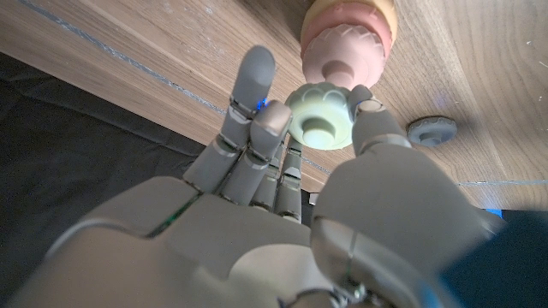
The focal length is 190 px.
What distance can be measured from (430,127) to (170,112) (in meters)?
0.521

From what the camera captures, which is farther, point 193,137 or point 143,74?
point 193,137

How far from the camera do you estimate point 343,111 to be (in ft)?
0.404

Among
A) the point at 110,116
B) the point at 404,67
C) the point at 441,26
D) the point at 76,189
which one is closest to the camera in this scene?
the point at 441,26

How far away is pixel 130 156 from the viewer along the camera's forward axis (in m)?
0.511

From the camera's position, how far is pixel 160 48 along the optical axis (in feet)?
0.930

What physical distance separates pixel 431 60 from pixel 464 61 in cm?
2.9

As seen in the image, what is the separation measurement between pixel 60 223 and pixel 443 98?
739 millimetres

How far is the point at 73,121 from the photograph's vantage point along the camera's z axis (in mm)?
457

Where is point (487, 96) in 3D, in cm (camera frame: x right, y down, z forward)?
(25.1, -7.1, 22.8)

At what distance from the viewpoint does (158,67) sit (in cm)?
32.5

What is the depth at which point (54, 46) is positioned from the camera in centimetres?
34.2

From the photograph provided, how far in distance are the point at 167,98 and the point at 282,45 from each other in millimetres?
305

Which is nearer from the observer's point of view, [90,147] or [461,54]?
[461,54]

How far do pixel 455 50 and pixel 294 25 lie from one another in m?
0.163

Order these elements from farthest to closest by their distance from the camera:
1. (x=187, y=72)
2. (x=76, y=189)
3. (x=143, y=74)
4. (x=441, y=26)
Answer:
(x=76, y=189)
(x=143, y=74)
(x=187, y=72)
(x=441, y=26)

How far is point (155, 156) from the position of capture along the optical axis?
546 mm

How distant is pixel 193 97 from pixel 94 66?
18.9 cm

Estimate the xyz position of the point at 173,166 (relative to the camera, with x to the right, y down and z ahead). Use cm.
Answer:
(-30.9, 1.5, 56.9)

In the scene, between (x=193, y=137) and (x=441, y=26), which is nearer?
(x=441, y=26)

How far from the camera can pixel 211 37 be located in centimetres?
24.6

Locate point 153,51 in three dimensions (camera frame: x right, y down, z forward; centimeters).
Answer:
(-19.0, -15.5, 29.3)

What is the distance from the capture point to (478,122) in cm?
26.7
